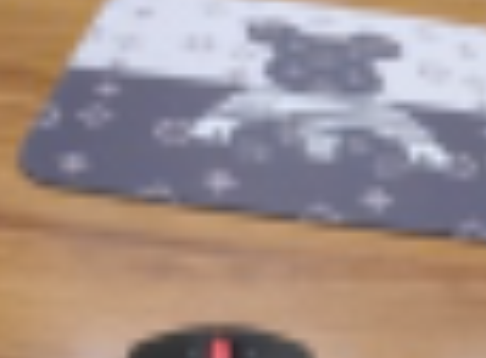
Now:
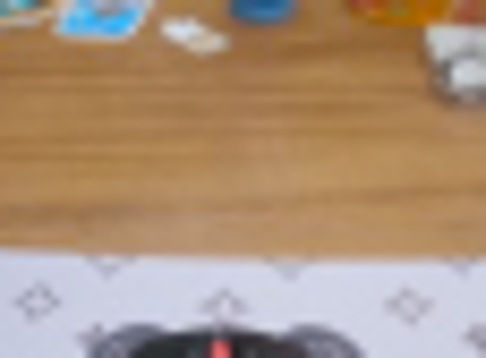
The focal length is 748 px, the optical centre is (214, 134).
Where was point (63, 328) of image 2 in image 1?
[230, 19]
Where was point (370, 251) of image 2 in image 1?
[405, 15]
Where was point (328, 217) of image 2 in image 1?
[380, 0]
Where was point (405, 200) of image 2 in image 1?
[426, 1]
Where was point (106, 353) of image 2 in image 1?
[256, 29]
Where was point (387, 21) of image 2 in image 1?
out of view
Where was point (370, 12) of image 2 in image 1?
out of view
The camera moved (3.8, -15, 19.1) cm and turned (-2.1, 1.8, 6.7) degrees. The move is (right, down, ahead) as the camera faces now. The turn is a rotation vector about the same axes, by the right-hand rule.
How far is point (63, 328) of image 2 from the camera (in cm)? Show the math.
In image 1: (230, 19)
Lens distortion: too large to triangulate
Depth ≈ 24.6 cm
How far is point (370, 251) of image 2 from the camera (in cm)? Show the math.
In image 1: (405, 15)
Lens distortion: too large to triangulate
Depth ≈ 27.5 cm
